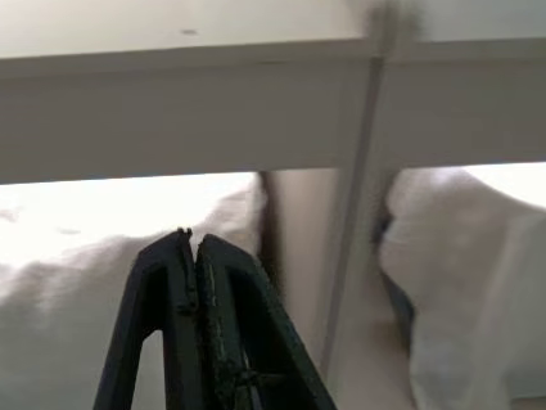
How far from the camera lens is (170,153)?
22.55 inches

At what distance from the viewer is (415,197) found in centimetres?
90.3

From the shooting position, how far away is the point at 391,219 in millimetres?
936

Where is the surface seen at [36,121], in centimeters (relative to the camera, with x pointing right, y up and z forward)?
(-15.5, 5.5, 53.7)

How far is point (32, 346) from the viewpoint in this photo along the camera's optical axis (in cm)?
80.1

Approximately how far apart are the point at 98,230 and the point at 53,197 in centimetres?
7.0

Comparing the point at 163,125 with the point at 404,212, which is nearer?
the point at 163,125

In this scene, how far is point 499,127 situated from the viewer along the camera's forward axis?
0.599 metres

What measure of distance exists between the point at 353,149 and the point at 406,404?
435mm

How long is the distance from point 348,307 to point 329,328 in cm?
2.5

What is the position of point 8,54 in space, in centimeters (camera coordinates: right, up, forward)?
(-16.4, 9.3, 50.8)

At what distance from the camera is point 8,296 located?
790 millimetres

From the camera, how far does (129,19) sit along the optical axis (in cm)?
54.5

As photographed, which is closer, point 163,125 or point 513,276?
point 163,125

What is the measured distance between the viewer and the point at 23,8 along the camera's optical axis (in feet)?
1.816

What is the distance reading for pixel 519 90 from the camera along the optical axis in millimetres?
578

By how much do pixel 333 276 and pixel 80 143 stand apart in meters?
0.241

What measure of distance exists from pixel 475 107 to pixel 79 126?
259 millimetres

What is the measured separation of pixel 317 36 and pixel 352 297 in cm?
24.9

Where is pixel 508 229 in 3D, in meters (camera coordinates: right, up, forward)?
(0.219, -0.027, 0.850)
